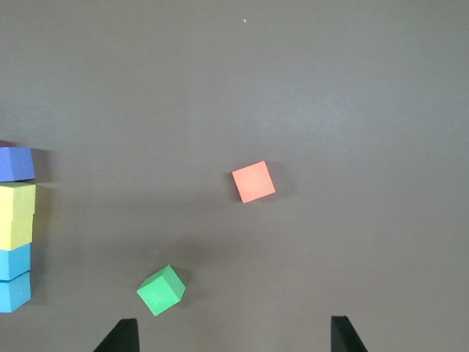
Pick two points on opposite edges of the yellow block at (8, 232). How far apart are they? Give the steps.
Real size: about 5.9 cm
Opposite edges: (8, 219), (8, 250)
Size in pixels = 250 - 219 = 31 px
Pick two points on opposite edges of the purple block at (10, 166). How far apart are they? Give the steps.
Real size: about 6.0 cm
Opposite edges: (10, 147), (10, 181)
Size in pixels = 181 - 147 = 34 px
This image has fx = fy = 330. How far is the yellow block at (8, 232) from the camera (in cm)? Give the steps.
Distance from the camera = focal length * real size / size in pixels = 330 * 5.9 / 31 = 62.8 cm
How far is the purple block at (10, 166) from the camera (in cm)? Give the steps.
Distance from the camera = focal length * real size / size in pixels = 330 * 6.0 / 34 = 58.2 cm
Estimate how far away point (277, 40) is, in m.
0.605
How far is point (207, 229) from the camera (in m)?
0.662
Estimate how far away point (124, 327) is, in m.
0.135
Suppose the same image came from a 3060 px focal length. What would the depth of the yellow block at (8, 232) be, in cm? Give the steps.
Distance from the camera = focal length * real size / size in pixels = 3060 * 5.9 / 31 = 582.4 cm
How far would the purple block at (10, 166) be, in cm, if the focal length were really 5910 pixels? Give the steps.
Distance from the camera = focal length * real size / size in pixels = 5910 * 6.0 / 34 = 1042.9 cm
